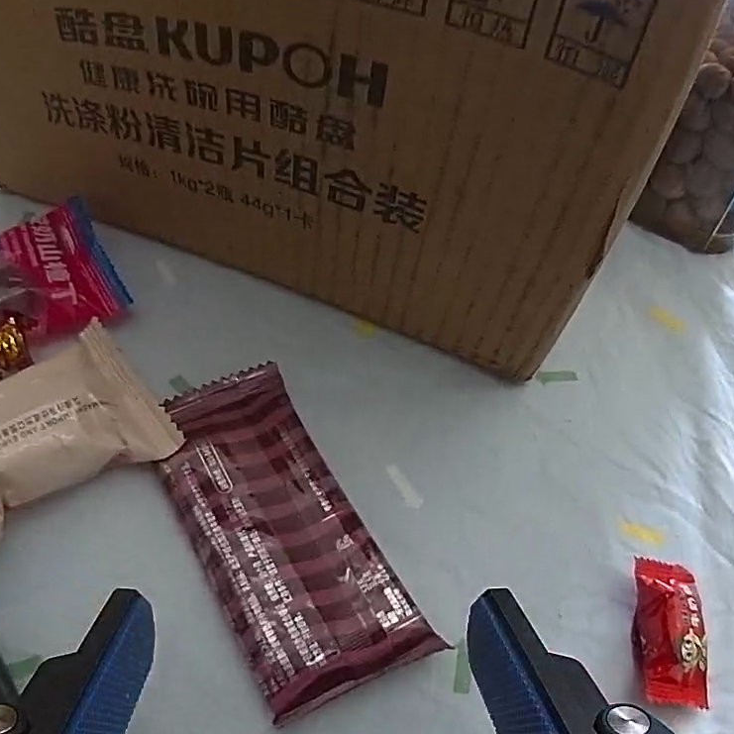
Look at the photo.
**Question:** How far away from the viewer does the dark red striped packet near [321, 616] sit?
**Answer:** 0.142 m

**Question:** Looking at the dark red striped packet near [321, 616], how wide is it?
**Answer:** 0.041 m

